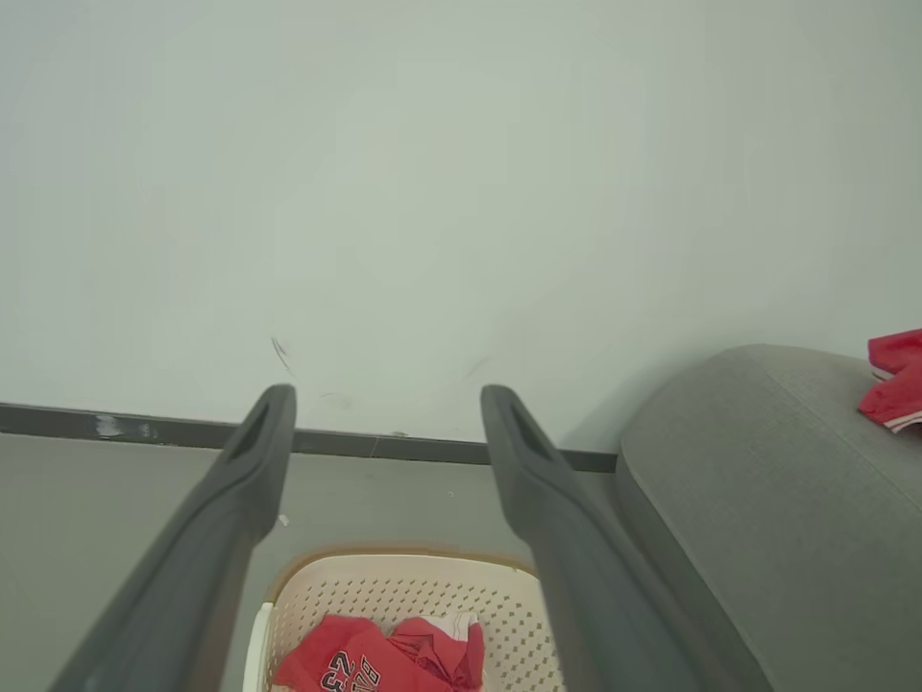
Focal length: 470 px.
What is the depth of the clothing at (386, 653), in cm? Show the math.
Real size ≈ 18.7 cm
Edges: (290, 653), (482, 653)
Size in pixels = 482 - 290 = 192 px
Distance from the camera = focal length · real size / size in pixels = 470 · 18.7 / 192 = 45.8 cm
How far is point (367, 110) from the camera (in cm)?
42.9
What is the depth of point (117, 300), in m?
0.508
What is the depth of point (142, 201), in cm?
44.9
